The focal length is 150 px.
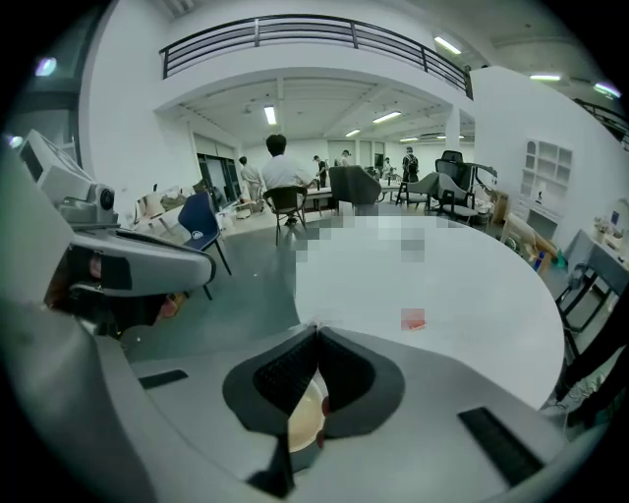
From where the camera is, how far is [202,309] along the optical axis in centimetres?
99.0

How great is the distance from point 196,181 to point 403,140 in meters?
7.244

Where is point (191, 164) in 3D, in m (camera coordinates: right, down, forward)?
(-2.626, -1.827, 2.227)

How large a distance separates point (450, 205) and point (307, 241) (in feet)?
5.899

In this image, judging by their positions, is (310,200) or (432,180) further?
(310,200)

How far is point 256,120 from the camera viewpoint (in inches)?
130.11

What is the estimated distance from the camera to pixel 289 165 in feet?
4.610

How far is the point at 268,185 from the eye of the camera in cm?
146.5

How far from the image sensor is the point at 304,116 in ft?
11.433

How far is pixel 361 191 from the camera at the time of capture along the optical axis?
1215mm

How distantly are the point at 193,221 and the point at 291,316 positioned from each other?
4.009 ft

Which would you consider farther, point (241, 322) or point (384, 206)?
point (384, 206)

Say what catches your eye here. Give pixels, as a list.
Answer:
- red scrap (414,319)

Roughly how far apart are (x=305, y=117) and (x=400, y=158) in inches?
160.93

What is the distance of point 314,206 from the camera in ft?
8.740

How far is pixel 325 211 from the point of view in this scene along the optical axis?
256.9 centimetres

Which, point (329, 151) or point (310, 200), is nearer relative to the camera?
point (310, 200)

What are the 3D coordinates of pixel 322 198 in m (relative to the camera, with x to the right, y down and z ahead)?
(0.080, -0.978, 2.590)
